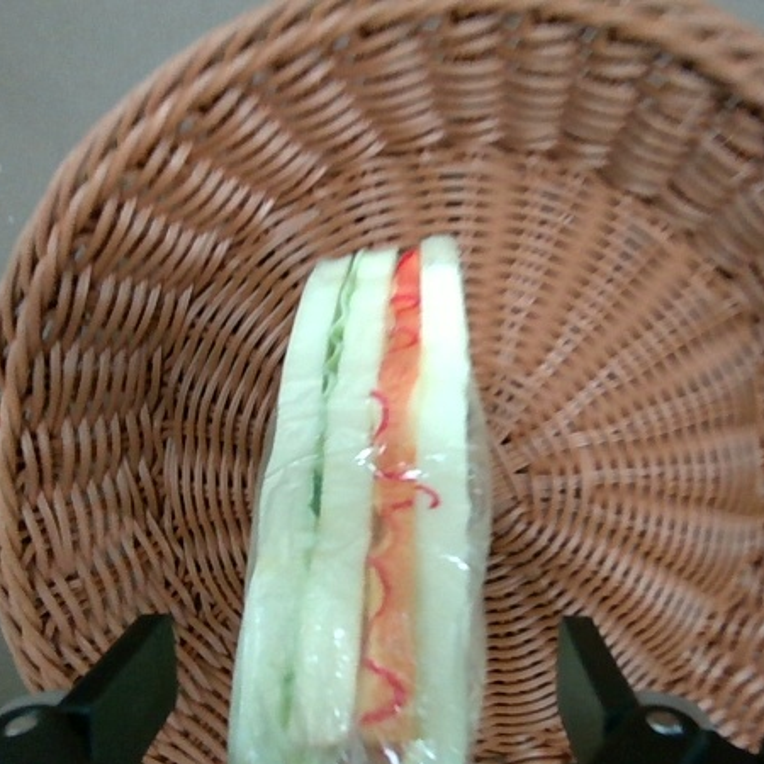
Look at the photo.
how much sideways and how much vertical for the gripper to target the basket at pixel (x=712, y=280)
(A) 10.9 cm right, 8.7 cm down
(B) 10.9 cm left, 8.7 cm up
(C) 10.9 cm left, 8.7 cm down
(D) 10.9 cm right, 8.7 cm up

D

how far forward must the claw go to be level with the basket at pixel (x=712, y=280)
(A) 14.3 cm
(B) 6.8 cm

B

